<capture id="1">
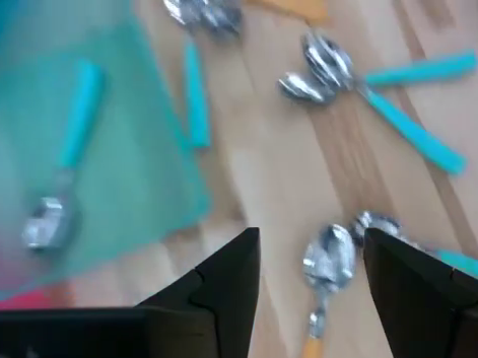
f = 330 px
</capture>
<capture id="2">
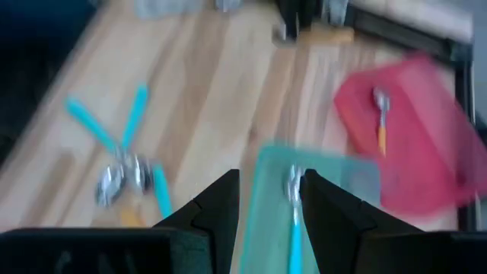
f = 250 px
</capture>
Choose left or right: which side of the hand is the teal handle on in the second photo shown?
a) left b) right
a)
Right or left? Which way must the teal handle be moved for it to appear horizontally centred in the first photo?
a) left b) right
a)
